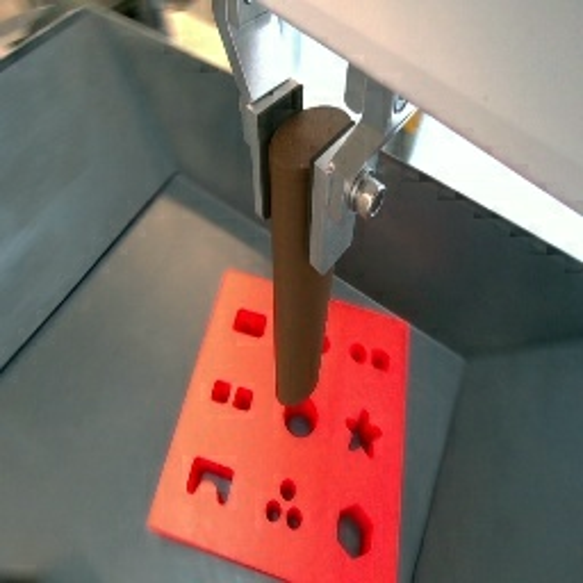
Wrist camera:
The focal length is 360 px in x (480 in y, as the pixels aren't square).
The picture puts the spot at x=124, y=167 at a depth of 533 mm.
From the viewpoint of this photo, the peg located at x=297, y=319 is 181 mm away.
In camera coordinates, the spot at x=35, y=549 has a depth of 357 mm.
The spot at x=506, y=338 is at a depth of 420 mm.
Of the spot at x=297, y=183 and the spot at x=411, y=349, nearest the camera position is the spot at x=297, y=183.
